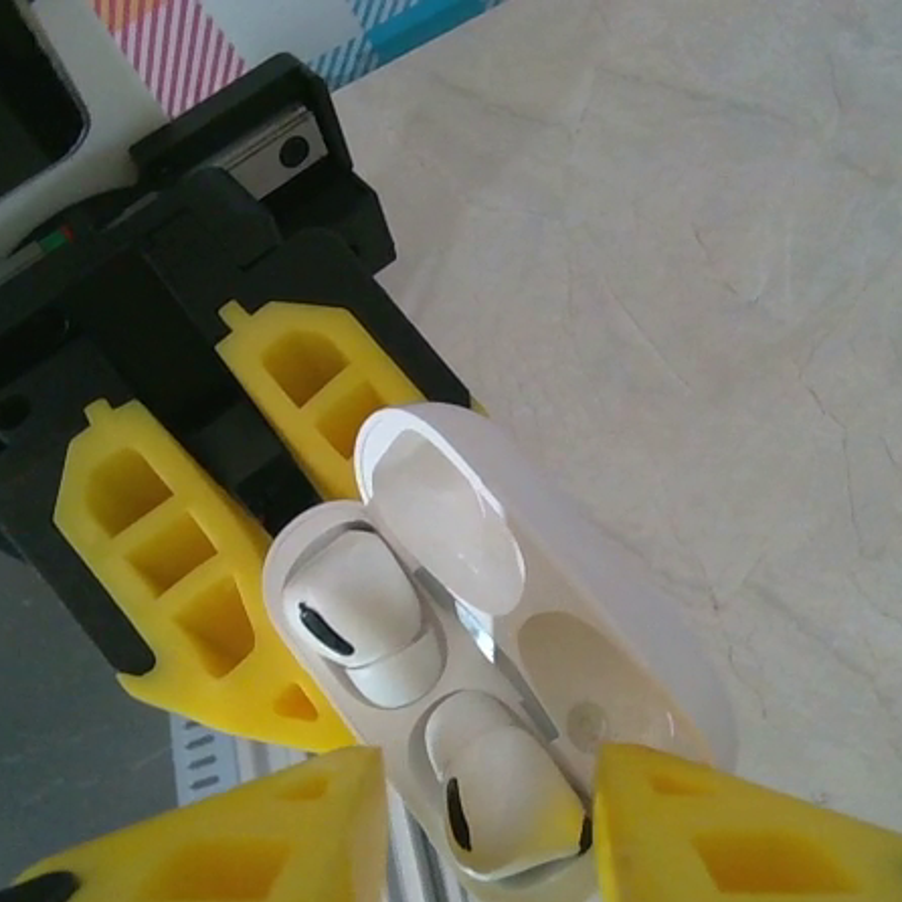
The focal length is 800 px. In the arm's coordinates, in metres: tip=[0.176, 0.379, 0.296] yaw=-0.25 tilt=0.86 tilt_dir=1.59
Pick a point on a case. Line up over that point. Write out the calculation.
Case: pixel (638, 698)
Going straight down, the gripper lands at: (488, 787)
Offset right in the picture ≈ 0.018 m
Offset up in the picture ≈ 0.009 m
Picture right, in the arm's axes = (cos(yaw), sin(yaw)) = (cos(-0.25), sin(-0.25)) = (0.969, -0.247)
Picture up, in the arm's axes = (-sin(yaw), cos(yaw)) = (0.247, 0.969)
Move = offset right × picture right + offset up × picture up = 0.018 × (0.969, -0.247) + 0.009 × (0.247, 0.969) = (0.020, 0.004) m
New position = tip + move = (0.176, 0.379) + (0.020, 0.004) = (0.196, 0.383) m
Length of the move = √(0.020² + 0.004²) = 0.02040 m
Lined up already (within 0.02 m)? 0.02040 ≥ 0.02, so no
